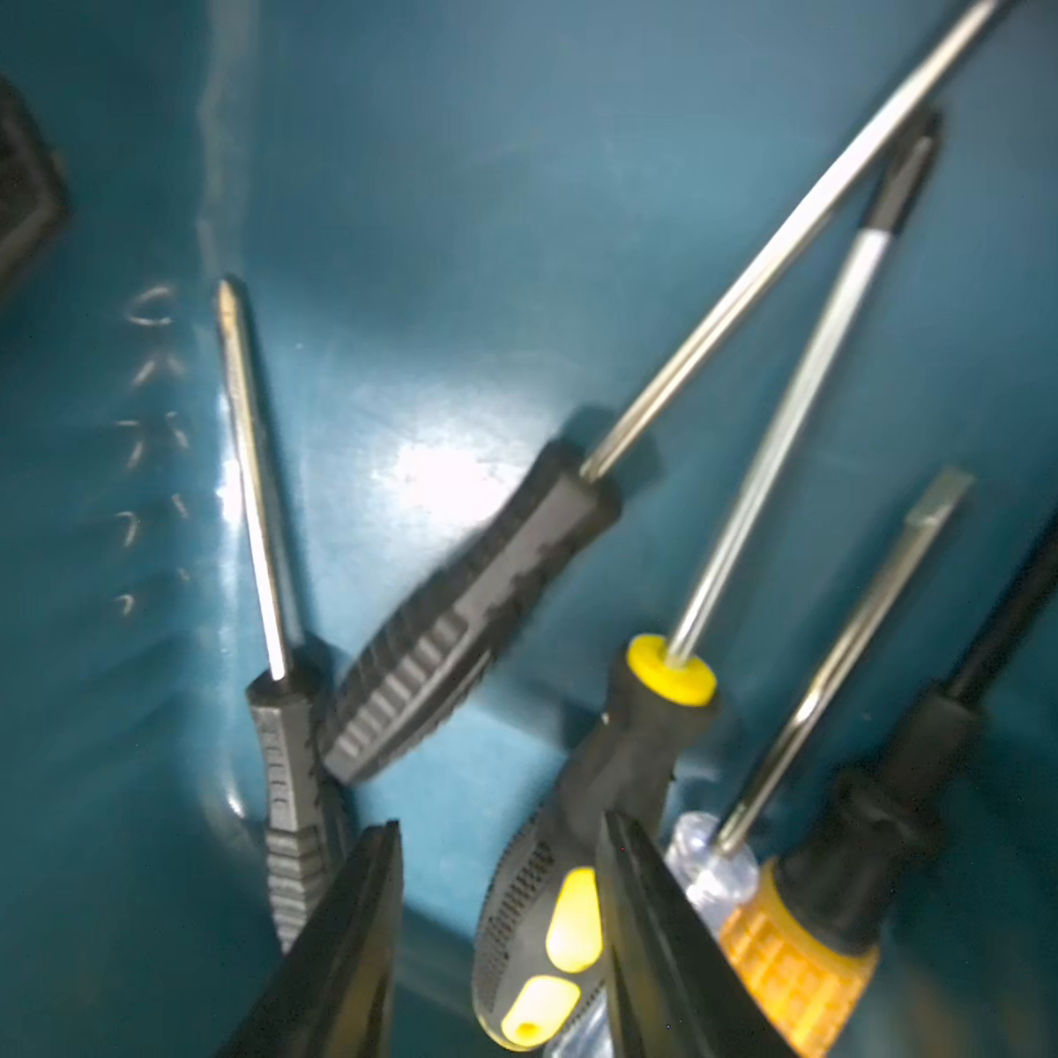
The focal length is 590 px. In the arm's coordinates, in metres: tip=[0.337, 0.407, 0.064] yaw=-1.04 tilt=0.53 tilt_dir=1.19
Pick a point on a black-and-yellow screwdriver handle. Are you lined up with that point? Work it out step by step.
Black-and-yellow screwdriver handle: at (570, 879)
Going straight down, the gripper lands at: (539, 784)
Gap right in the image ≈ 0.008 m
Gap up in the image ≈ -0.014 m
Image right, in the arm's axes = (cos(yaw), sin(yaw)) = (cos(-1.04), sin(-1.04)) = (0.506, -0.862)
Image up, in the arm's axes = (-sin(yaw), cos(yaw)) = (0.862, 0.506)
Move = gap right × image right + gap up × image up = 0.008 × (0.506, -0.862) + (-0.014) × (0.862, 0.506) = (-0.008, -0.014) m
Target = tip + move = (0.337, 0.407) + (-0.008, -0.014) = (0.329, 0.393) m
Length of the move = √((-0.008)² + (-0.014)²) = 0.016 m
Lined up (within 0.02 m)? 0.016 < 0.02, so yes
